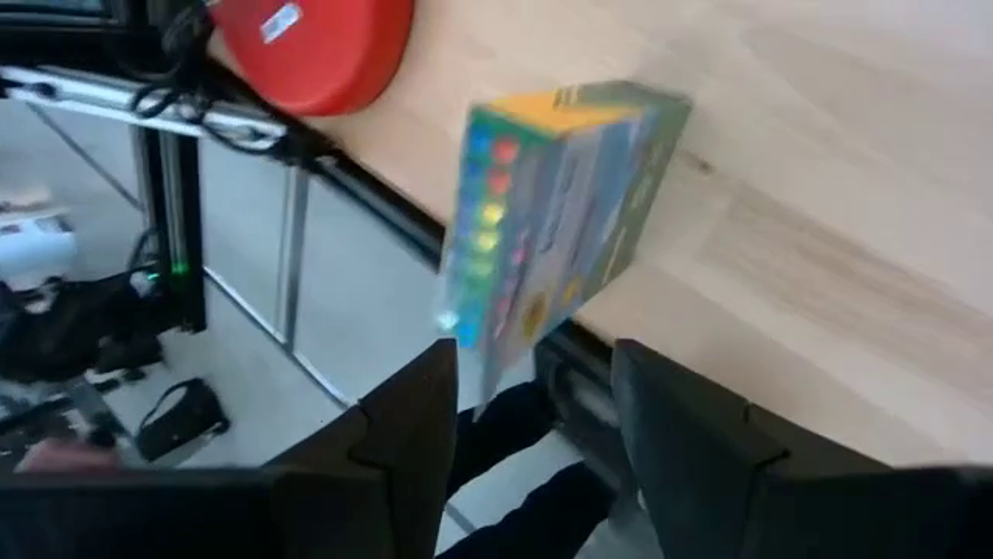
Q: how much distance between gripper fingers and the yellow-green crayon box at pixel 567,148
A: 0.050 m.
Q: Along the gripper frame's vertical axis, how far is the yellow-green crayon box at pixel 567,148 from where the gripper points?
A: Up: 0.042 m.
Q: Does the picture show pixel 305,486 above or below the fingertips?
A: Below.
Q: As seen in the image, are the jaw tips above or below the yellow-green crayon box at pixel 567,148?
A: Below.
